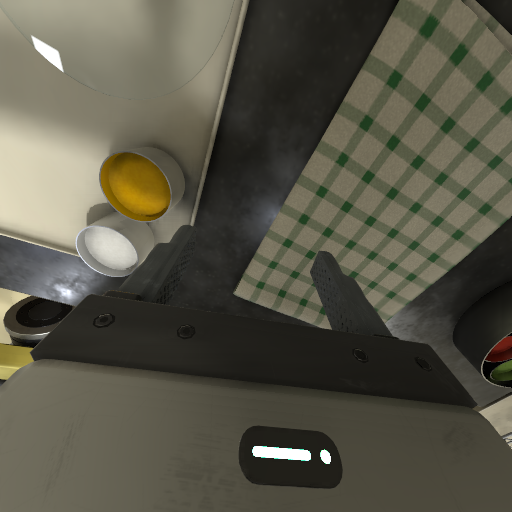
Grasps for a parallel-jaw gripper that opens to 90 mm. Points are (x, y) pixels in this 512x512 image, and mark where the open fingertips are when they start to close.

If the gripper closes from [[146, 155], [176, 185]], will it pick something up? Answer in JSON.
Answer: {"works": false, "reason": "too_narrow"}

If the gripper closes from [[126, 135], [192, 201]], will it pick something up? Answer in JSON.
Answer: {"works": true}

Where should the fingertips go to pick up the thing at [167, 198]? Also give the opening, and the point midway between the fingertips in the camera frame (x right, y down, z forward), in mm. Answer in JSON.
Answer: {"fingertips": [[124, 137], [177, 217]], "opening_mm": 82, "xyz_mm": [-100, -73, 209]}

